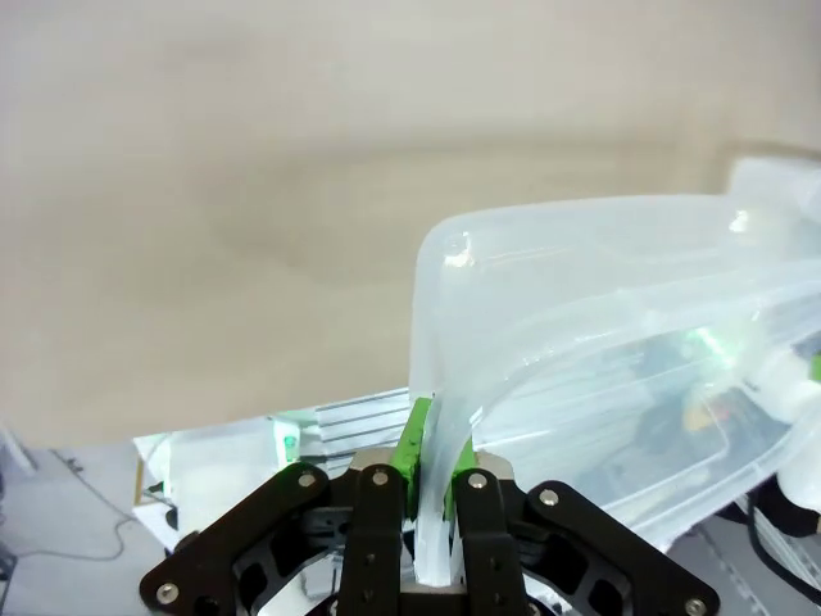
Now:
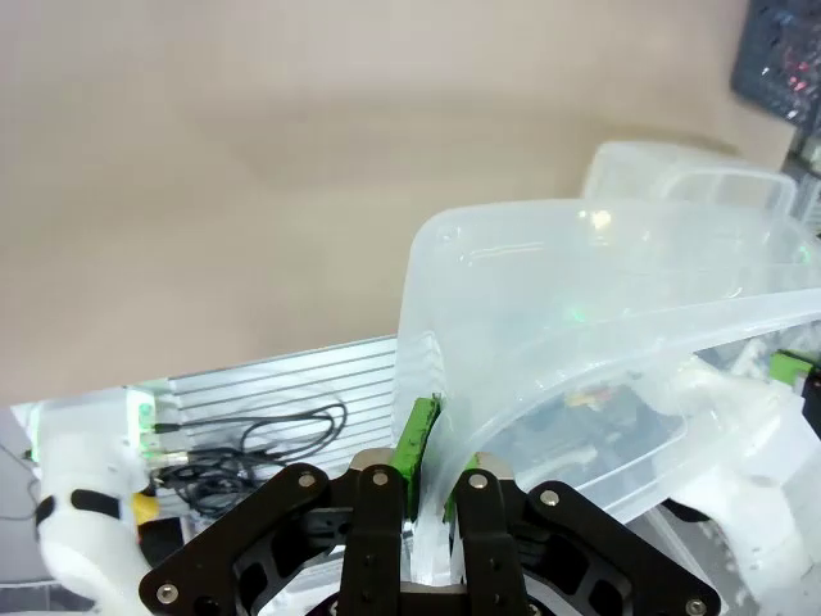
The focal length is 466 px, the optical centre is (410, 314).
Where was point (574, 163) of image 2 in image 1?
[717, 180]
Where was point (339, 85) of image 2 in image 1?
[538, 101]
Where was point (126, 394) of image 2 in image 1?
[273, 426]
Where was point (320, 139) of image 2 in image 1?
[520, 153]
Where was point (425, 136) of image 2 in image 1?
[606, 154]
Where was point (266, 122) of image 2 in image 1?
[474, 134]
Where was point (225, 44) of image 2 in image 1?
[437, 53]
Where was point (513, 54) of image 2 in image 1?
[672, 77]
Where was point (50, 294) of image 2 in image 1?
[227, 308]
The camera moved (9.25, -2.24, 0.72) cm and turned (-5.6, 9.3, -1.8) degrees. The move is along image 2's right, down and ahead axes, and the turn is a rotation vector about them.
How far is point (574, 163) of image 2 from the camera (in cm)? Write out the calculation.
Same point in image 1: (717, 180)
Lens distortion: too large to triangulate
Depth ≈ 39.9 cm
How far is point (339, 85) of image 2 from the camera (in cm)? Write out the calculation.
Same point in image 1: (538, 101)
Lens distortion: too large to triangulate
Depth ≈ 27.6 cm
